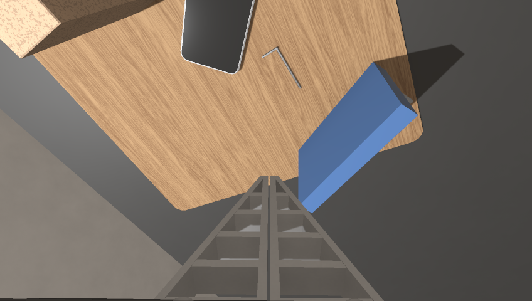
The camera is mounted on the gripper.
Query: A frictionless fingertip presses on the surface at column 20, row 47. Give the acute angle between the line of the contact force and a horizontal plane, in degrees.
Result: 90
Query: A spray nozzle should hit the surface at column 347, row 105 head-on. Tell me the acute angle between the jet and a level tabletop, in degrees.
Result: 0
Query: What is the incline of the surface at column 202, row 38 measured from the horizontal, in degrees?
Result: 0
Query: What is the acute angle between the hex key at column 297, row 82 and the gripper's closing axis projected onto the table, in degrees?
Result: 57
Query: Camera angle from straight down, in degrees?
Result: 36
